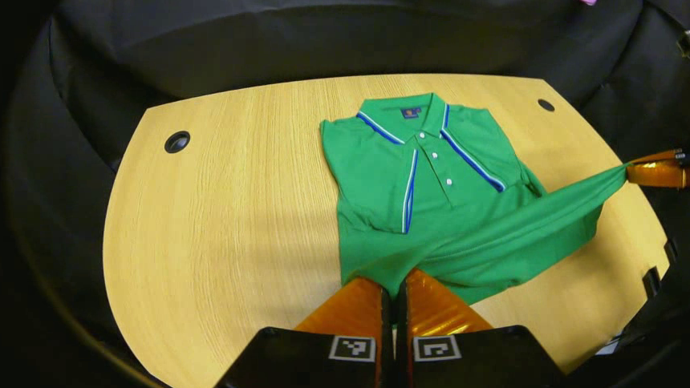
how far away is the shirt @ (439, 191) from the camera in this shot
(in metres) I'd estimate 0.318 metres.
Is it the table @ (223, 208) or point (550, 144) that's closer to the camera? The table @ (223, 208) sits closer.
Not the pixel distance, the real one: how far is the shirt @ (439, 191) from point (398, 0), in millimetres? It comes to 392 millimetres.
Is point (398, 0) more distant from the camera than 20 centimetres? yep
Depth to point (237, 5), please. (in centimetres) Roughly 29.2 centimetres.
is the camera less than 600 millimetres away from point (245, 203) yep
